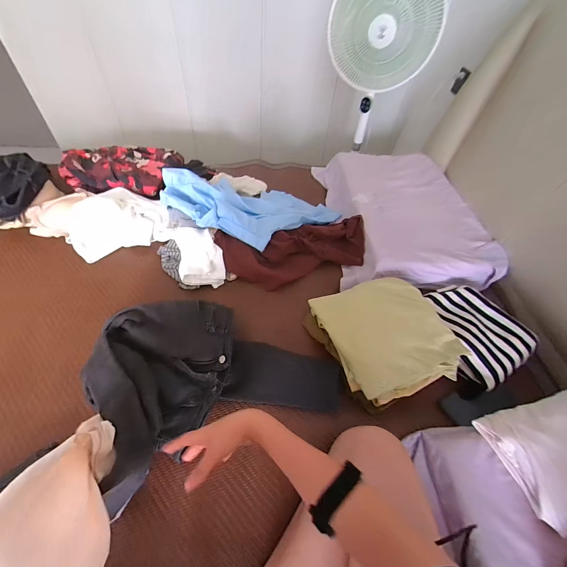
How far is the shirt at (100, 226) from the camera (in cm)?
86.6
